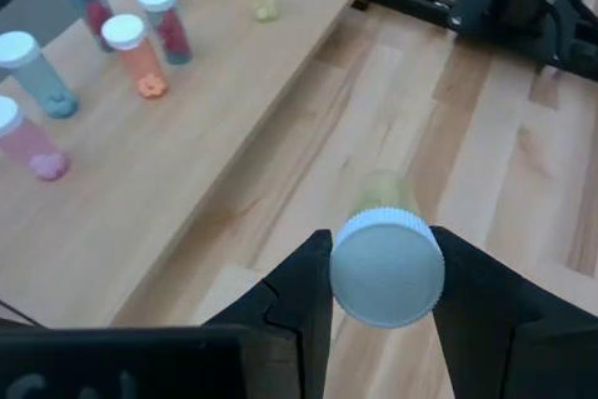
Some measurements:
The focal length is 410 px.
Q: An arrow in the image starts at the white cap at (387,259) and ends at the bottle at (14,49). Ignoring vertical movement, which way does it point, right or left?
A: Left.
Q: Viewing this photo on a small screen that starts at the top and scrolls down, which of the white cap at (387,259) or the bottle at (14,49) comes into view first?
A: The bottle.
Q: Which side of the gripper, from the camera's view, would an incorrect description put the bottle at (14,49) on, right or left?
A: Right.
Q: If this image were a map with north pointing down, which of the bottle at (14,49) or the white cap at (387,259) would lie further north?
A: The white cap.
